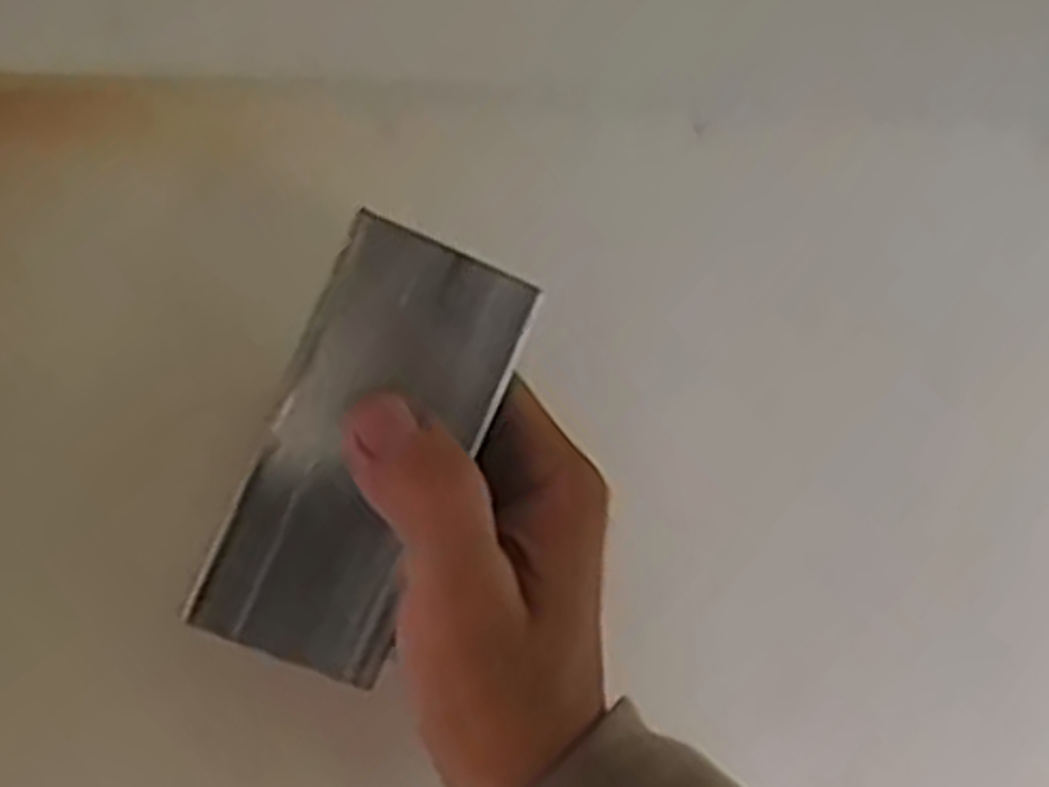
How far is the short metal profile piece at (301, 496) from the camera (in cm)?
33.3
